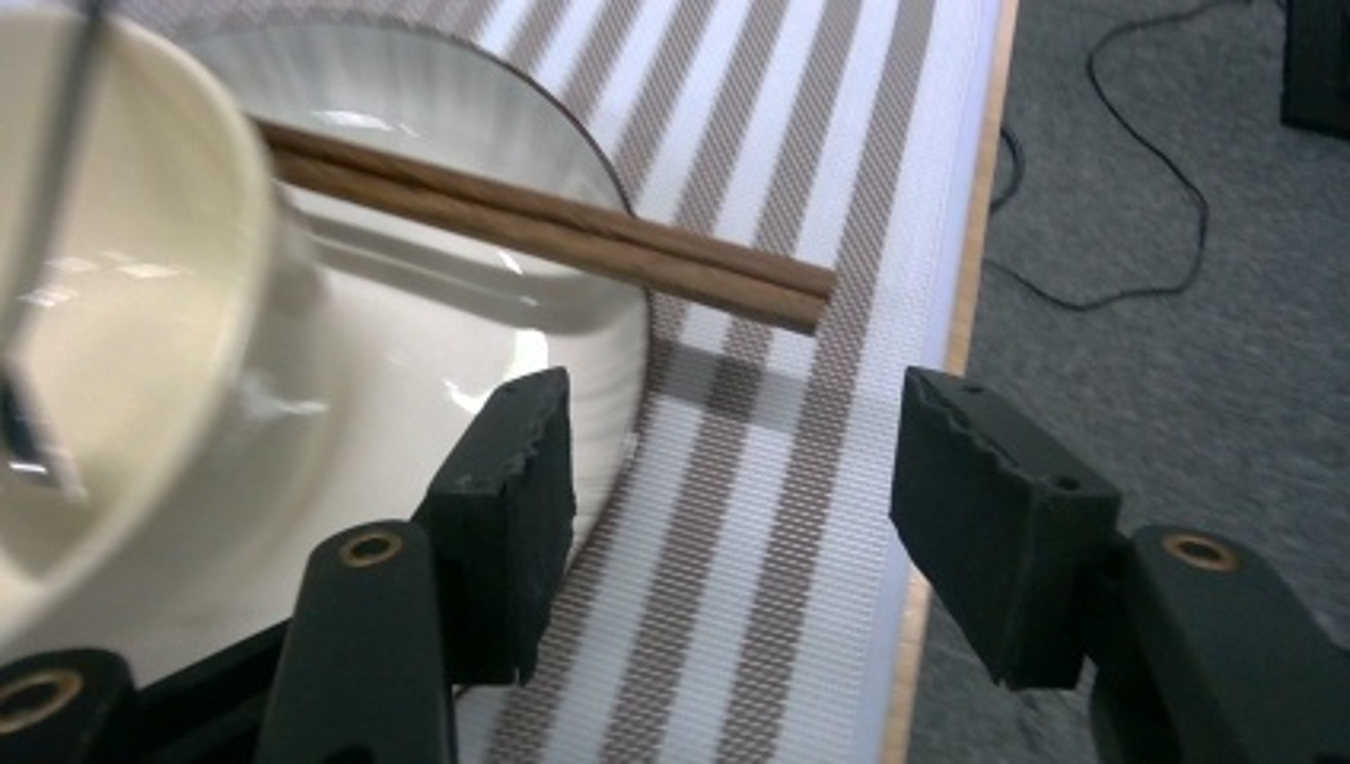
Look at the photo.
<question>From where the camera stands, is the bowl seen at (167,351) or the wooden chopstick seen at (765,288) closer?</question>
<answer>wooden chopstick</answer>
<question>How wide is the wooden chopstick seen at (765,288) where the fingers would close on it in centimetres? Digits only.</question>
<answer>1.3</answer>
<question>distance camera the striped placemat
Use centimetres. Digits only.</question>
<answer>20.3</answer>
